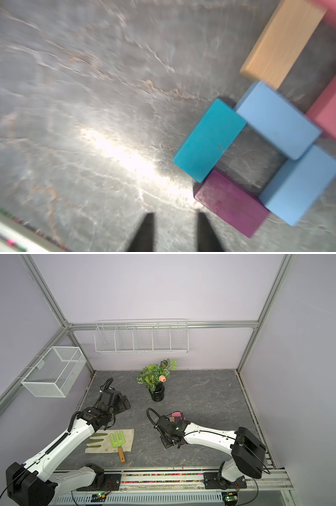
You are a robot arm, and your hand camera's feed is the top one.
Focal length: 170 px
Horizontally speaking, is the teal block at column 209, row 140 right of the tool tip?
yes
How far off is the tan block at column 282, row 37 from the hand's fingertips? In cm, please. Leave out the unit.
14.1
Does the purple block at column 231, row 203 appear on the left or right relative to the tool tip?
right
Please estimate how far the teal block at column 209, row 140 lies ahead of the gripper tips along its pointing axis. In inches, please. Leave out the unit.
2.2
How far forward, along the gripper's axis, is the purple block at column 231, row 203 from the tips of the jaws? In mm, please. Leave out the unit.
39
